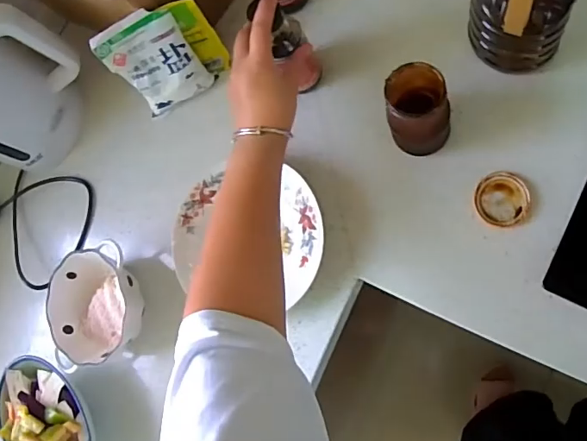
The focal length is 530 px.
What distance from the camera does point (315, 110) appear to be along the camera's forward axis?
0.59 metres

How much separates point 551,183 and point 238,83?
1.074ft

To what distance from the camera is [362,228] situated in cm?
55.8

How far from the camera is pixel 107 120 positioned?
2.241ft

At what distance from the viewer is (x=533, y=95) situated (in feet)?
1.72

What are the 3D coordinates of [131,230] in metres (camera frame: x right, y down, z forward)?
(-0.206, 0.010, 0.645)

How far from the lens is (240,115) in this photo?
0.48 metres

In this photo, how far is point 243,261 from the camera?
395mm

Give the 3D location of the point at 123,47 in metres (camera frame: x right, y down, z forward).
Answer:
(-0.201, -0.188, 0.554)

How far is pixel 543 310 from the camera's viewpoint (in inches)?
19.05

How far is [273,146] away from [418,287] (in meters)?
0.21

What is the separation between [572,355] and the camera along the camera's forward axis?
0.47m

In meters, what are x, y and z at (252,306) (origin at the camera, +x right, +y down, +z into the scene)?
(-0.031, 0.060, 0.377)

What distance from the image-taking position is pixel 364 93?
1.899 feet
